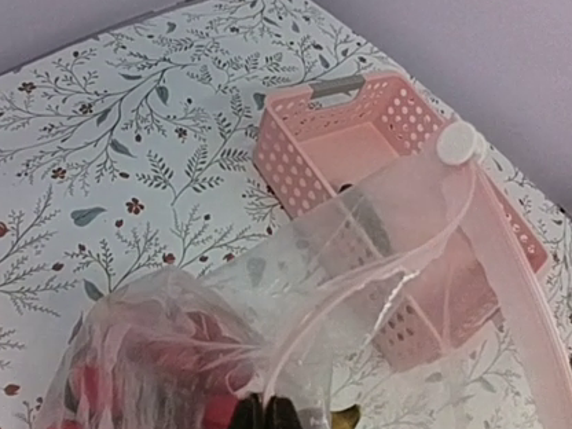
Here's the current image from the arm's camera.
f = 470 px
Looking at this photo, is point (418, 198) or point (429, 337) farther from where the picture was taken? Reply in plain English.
Point (429, 337) is farther.
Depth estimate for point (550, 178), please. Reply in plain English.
The camera is 70.6 centimeters from point (550, 178).
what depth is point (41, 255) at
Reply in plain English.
Estimated at 35.8 centimeters.
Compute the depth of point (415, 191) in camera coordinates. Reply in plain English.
It's 15.8 centimeters away.
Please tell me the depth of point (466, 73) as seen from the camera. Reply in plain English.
Looks like 70.5 centimeters.
